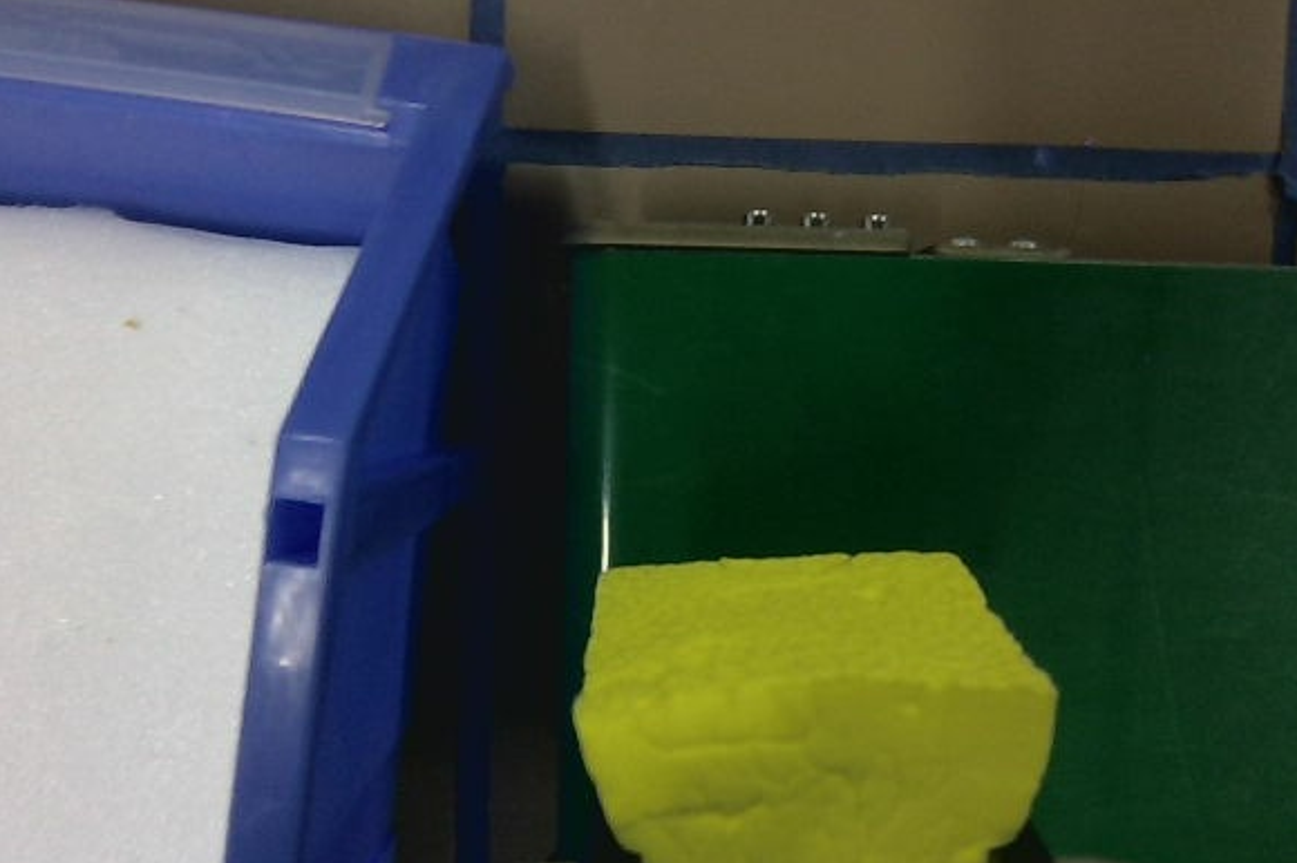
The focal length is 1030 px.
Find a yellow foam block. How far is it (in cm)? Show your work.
Pixel: (815, 732)
Endpoints: (587, 764), (1045, 764)
Size in pixels = 1045 - 587 = 458 px
Actual size ≈ 5.7 cm
Depth = focal length × actual size / size in pixels = 1030 × 5.7 / 458 = 12.8 cm
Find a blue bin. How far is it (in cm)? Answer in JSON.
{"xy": [303, 133], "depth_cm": 23.4}
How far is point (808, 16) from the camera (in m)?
0.302
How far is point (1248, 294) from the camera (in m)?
0.242
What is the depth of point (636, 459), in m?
0.239
